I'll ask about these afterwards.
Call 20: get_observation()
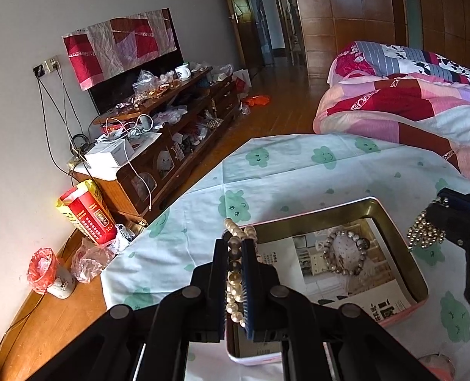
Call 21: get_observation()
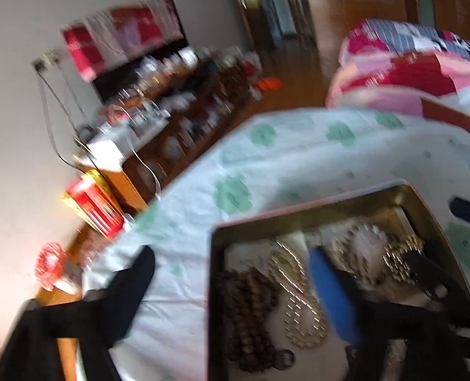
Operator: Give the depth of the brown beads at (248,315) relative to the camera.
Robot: 6.4 inches.
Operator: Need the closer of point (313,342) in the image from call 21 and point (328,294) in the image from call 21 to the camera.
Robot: Point (328,294) in the image from call 21.
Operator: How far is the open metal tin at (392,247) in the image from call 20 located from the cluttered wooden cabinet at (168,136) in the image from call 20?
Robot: 49.8 inches.
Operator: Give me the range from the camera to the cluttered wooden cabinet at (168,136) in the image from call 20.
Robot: 50.9 inches.
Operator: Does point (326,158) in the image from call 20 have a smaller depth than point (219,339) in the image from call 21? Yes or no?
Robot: No.
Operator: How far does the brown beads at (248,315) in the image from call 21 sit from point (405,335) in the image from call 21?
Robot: 5.1 inches.
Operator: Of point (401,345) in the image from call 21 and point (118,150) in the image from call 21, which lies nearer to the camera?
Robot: Point (401,345) in the image from call 21.
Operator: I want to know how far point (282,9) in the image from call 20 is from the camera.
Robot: 135.3 inches.
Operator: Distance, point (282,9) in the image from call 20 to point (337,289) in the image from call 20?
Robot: 192.2 inches.
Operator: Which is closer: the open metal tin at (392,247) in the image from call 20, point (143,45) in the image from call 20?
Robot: The open metal tin at (392,247) in the image from call 20.
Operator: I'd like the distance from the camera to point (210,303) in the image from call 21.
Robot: 6.3 inches.
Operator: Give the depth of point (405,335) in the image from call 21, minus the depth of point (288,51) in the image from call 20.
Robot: -147.9 inches.
